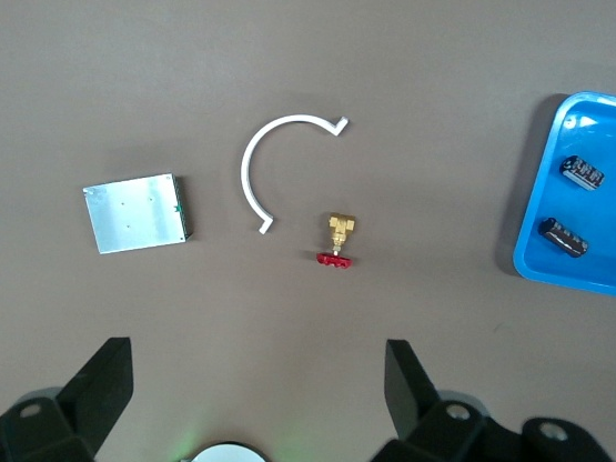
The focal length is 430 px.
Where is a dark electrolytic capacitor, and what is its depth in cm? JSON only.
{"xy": [552, 229], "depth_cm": 58.9}
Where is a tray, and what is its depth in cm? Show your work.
Location: (594, 128)
Edge pixels: (575, 94), (575, 288)
Apparent size = 288 - 94 = 194 px
True size ≈ 26.8 cm
Depth = focal length * true size / apparent size = 430 * 26.8 / 194 = 59.4 cm
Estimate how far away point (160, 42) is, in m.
0.593
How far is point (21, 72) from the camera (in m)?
0.608
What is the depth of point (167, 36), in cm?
59.1
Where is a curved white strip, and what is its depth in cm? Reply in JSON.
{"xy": [305, 118], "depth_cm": 59.2}
